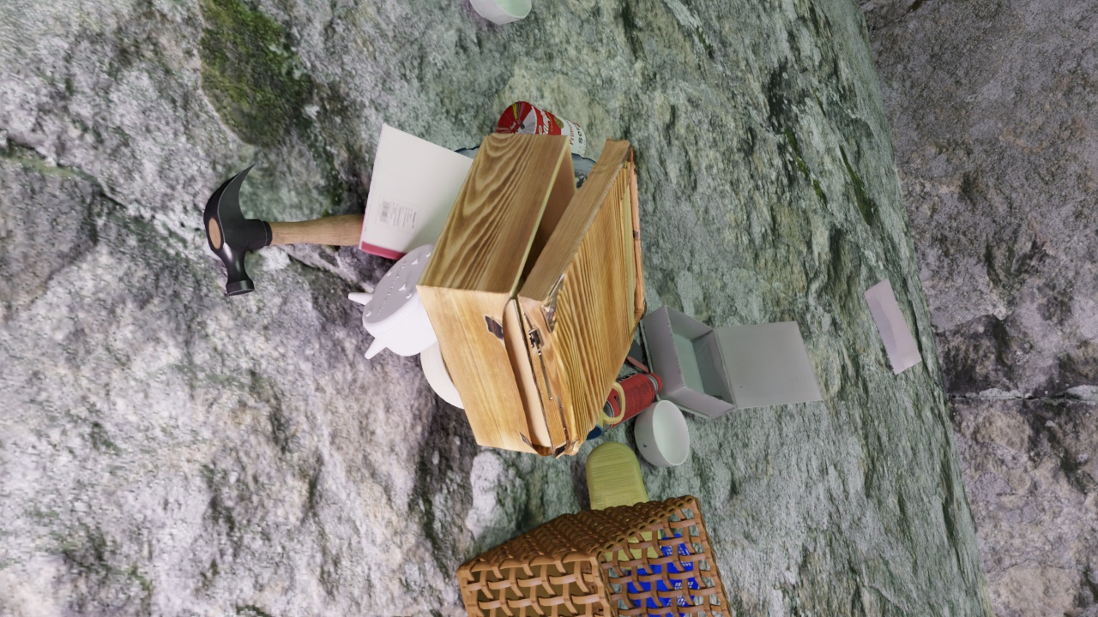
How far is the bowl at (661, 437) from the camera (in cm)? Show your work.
Edges: (661, 400), (661, 466)
Physical span ~ 10.7 cm
Span in the image = 466 - 400 = 66 px
Focal length ~ 790 px
Distance from the camera = focal length * physical span / span in the image = 790 * 10.7 / 66 = 128.1 cm
